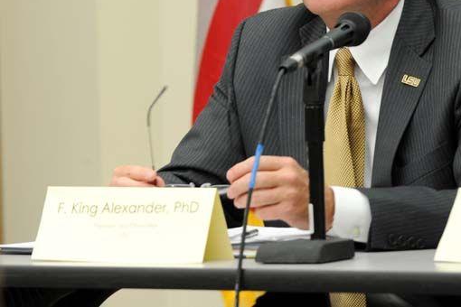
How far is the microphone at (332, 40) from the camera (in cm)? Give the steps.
Opposite edges: (287, 72), (363, 15)
Physical span across the line of sight: about 10.4 cm
Span in pixels = sqrt((363 - 287)^2 + (72 - 15)^2) = 95 px
Focal length: about 4940 px
Depth = focal length * physical span / span in pixels = 4940 * 10.4 / 95 = 540.8 cm
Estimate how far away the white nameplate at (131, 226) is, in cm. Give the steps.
Opposite edges: (38, 226), (227, 228)
Physical span across the line of sight: about 20.5 cm
Span in pixels = sqrt((227 - 38)^2 + (228 - 226)^2) = 189 px
Depth = focal length * physical span / span in pixels = 4940 * 20.5 / 189 = 535.8 cm
